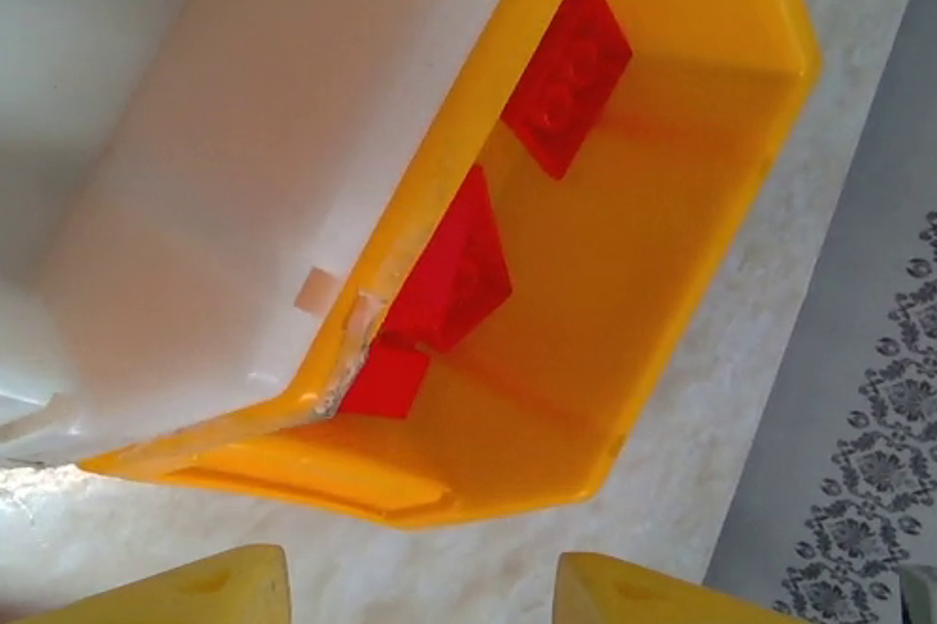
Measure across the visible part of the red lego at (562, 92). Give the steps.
Actual size ≈ 4.6 cm
Opposite edges: (530, 152), (608, 7)
Apparent size = √((608 - 530)² + (152 - 7)²) = 165 px
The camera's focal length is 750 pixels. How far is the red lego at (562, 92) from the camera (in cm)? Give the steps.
Depth = focal length · actual size / apparent size = 750 · 4.6 / 165 = 20.9 cm
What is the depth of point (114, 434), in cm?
12.4
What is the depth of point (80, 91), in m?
0.151
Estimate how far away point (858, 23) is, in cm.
40.3
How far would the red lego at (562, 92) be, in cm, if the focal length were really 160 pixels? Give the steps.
Depth = focal length · actual size / apparent size = 160 · 4.6 / 165 = 4.5 cm
